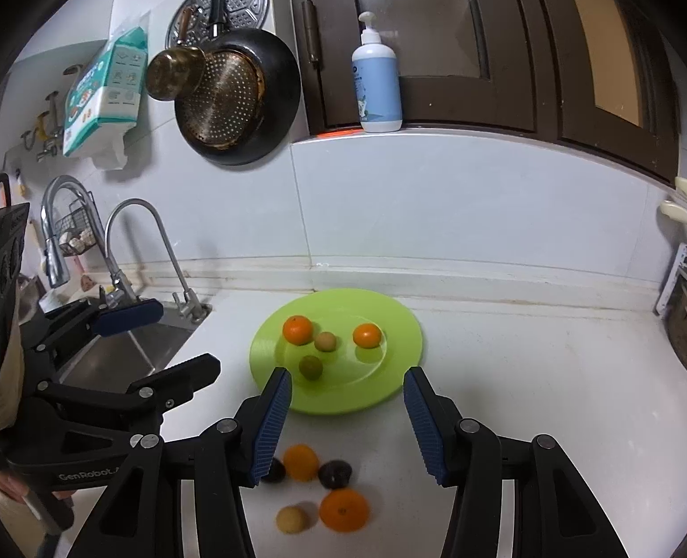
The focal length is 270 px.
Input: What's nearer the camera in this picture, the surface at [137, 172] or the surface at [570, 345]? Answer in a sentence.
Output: Of the surface at [570, 345] and the surface at [137, 172], the one nearer the lens is the surface at [570, 345].
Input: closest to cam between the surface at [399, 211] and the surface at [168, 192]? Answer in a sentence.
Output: Checking the surface at [399, 211] against the surface at [168, 192], the one with less depth is the surface at [399, 211].
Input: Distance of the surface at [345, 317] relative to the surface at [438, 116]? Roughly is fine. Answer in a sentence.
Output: The 3D distance between the surface at [438, 116] and the surface at [345, 317] comes to 13 inches.
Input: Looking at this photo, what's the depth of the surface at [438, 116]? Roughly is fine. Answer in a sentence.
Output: The depth at the surface at [438, 116] is 14 inches.
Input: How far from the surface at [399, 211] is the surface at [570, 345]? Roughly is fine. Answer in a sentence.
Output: The distance separating the surface at [570, 345] and the surface at [399, 211] is roughly 13 inches.
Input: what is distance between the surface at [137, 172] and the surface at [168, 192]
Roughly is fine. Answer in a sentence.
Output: Going straight from the surface at [137, 172] to the surface at [168, 192] covers 5 inches.
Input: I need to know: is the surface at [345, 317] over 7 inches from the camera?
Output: Yes.
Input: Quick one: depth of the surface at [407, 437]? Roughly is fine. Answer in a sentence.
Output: The distance between the lens and the surface at [407, 437] is 9 inches.
